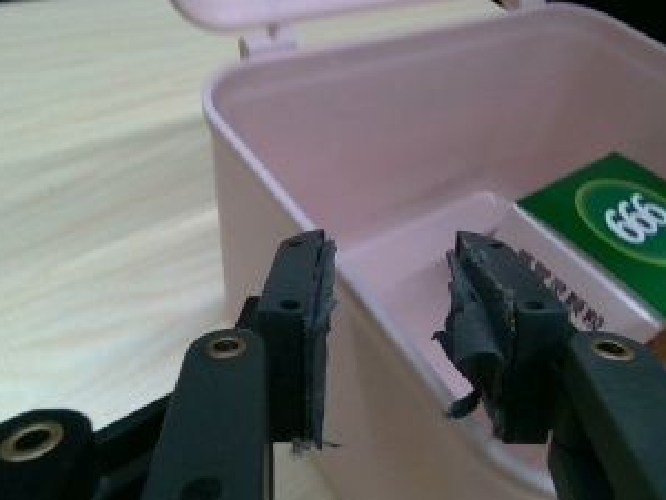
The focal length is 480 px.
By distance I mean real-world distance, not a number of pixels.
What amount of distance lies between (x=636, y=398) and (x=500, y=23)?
0.218 m

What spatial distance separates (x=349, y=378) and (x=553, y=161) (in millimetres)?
233

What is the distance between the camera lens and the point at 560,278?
0.667ft

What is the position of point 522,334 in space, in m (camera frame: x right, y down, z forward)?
(0.030, 0.013, 0.074)

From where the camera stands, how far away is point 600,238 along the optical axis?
7.87 inches

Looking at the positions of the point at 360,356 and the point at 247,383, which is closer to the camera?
the point at 247,383

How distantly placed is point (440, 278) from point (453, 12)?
0.397 metres

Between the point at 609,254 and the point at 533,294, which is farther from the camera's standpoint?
the point at 609,254

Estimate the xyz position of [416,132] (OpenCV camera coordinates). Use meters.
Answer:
(0.043, -0.060, 0.244)

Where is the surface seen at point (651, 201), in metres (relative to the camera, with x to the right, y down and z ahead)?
(0.150, -0.023, 0.220)

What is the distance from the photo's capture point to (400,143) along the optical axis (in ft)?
0.798

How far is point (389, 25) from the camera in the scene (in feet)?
1.608

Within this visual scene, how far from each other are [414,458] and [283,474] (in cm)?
11.4

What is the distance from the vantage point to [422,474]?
0.331ft

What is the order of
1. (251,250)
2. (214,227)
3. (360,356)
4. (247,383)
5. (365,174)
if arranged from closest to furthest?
(247,383) < (360,356) < (251,250) < (365,174) < (214,227)

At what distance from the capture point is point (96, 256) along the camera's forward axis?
0.848ft

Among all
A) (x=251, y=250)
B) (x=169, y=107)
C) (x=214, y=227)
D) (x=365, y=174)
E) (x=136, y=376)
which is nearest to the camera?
(x=251, y=250)

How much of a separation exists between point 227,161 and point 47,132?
0.779 feet

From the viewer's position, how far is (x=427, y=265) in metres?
0.276

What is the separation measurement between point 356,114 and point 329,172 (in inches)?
1.16

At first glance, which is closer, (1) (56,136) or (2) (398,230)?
(2) (398,230)

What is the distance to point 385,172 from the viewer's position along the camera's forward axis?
0.827 feet

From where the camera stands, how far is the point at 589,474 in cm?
6.6
